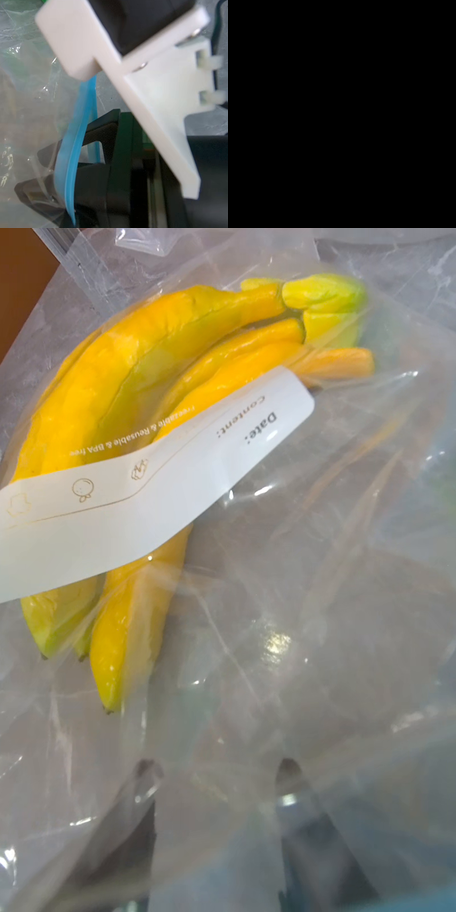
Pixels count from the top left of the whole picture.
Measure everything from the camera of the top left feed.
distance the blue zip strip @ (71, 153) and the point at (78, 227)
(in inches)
1.2 in
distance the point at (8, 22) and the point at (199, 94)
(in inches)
10.3 in
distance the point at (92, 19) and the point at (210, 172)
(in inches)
3.2 in
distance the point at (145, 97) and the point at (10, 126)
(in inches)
6.8 in
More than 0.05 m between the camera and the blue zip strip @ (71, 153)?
yes
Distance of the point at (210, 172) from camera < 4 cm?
no
